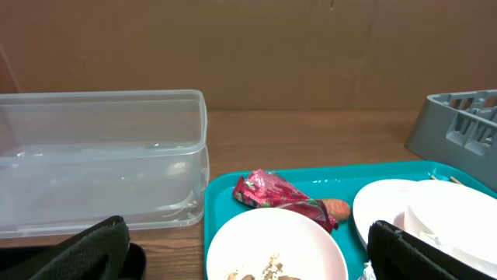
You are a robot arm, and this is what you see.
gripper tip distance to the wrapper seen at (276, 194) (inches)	9
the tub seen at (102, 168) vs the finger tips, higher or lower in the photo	higher
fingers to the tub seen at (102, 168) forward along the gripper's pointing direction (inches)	6
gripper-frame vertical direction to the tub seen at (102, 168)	down
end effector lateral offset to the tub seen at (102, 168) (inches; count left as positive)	+6
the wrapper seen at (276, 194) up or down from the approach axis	down
